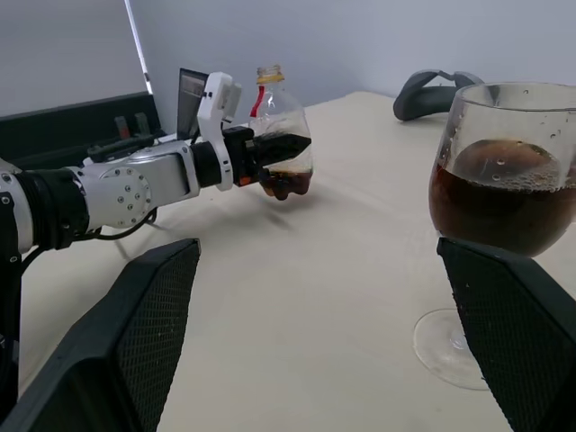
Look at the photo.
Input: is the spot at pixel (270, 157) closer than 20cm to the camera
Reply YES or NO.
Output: NO
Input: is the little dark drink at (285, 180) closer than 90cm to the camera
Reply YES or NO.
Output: YES
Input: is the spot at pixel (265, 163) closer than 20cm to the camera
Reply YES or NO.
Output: NO
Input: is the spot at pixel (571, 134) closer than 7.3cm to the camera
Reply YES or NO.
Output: NO
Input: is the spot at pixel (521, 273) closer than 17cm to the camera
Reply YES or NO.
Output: YES
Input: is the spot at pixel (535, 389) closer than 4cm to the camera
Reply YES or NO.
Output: NO
